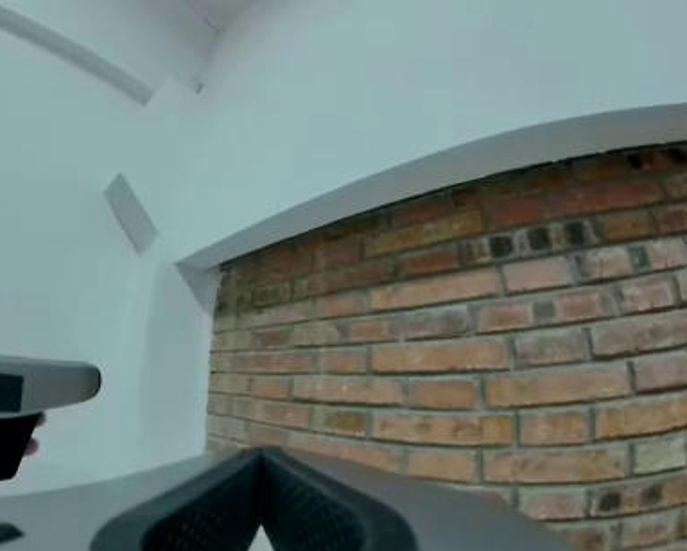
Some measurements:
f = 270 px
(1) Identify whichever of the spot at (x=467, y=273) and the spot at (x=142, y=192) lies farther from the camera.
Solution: the spot at (x=142, y=192)
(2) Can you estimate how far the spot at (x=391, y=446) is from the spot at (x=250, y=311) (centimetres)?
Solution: 45.9 centimeters
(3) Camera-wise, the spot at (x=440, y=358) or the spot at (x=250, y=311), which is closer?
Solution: the spot at (x=440, y=358)
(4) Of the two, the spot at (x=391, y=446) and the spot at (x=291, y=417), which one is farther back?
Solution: the spot at (x=291, y=417)
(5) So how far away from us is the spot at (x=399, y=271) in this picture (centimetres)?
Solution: 53.7 centimeters
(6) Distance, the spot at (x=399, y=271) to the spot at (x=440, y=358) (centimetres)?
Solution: 17.5 centimeters
